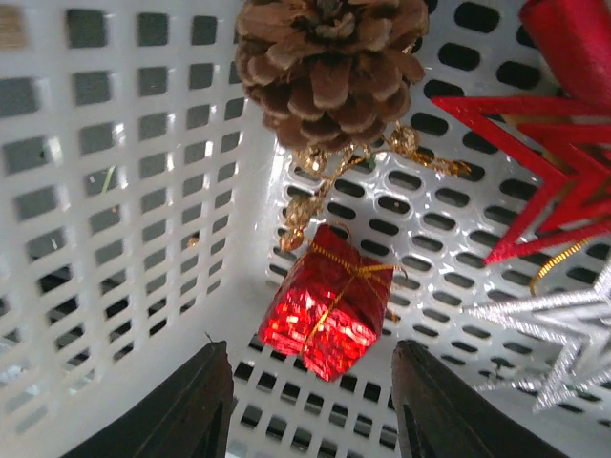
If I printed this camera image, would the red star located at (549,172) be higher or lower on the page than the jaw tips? higher
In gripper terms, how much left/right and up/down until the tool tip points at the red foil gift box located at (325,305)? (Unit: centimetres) 0.4 right and 0.4 up
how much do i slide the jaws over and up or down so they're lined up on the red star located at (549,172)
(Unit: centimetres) 5.8 right and 4.5 up
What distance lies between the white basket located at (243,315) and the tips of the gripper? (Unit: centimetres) 7.2
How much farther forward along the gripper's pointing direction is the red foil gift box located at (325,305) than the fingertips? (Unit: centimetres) 1.8
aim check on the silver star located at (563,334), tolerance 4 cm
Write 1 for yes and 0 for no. 0
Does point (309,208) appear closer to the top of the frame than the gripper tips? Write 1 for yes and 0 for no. 1
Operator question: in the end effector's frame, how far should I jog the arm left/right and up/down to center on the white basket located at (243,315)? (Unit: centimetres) 2.9 left and 3.2 down
